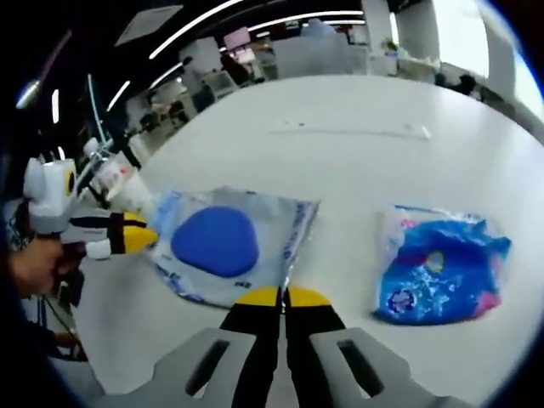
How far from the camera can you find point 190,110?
326.3 centimetres

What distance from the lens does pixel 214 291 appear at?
0.459 feet

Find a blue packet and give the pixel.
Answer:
(438,268)

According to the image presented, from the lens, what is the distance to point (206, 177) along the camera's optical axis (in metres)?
0.273

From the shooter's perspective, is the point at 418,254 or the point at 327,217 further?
the point at 327,217

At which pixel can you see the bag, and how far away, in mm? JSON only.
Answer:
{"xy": [280, 238], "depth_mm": 161}

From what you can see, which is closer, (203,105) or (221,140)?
(221,140)

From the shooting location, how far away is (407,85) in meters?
0.424

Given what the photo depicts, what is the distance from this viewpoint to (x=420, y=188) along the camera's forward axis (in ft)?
0.523

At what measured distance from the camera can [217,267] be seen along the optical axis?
15.1cm

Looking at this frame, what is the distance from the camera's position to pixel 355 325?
10.1 centimetres

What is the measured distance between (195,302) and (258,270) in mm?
74

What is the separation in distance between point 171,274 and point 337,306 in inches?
6.59

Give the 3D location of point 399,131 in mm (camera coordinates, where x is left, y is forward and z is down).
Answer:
(-201, 237, -128)

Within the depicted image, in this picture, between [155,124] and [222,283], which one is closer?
[222,283]

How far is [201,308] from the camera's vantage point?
0.448 ft

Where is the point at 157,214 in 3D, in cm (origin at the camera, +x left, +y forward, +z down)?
(17.0, 20.8, 1.0)

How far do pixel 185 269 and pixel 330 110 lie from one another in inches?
14.84

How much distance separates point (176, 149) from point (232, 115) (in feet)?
0.629
